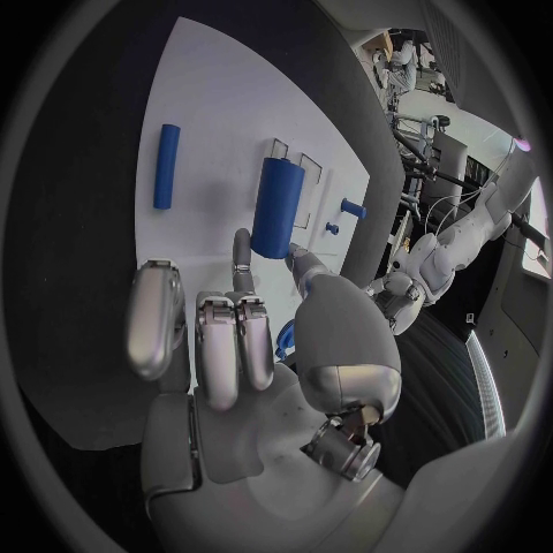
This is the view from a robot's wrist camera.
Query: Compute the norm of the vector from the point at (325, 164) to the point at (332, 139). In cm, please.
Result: They're about 3.4 centimeters apart.
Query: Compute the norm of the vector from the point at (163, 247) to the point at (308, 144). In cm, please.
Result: They're about 18.7 centimeters apart.
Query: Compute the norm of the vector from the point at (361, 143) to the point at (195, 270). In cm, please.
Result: They're about 33.0 centimeters apart.
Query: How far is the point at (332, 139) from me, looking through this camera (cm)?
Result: The point at (332, 139) sits about 18.2 centimeters away.
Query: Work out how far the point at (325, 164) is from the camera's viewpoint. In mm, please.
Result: I'd estimate 192 millimeters.
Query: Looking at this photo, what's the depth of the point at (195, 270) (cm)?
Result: Close to 14.4 centimeters.
